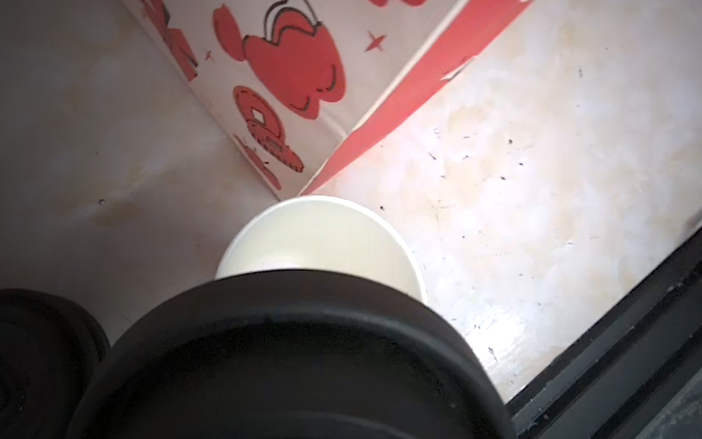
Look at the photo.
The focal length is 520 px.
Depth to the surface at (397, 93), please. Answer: About 181 mm.
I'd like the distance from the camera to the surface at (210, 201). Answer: About 310 mm.
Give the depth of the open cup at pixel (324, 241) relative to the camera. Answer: About 232 mm.
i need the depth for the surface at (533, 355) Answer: About 355 mm.
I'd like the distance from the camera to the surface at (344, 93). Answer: About 186 mm.
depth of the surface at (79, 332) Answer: About 248 mm.
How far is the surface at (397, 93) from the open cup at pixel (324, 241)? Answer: About 76 mm.
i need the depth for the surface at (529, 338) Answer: About 357 mm.
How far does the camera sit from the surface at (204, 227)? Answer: About 307 mm.
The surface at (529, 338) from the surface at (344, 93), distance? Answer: About 234 mm.
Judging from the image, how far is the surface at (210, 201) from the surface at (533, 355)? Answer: About 224 mm.
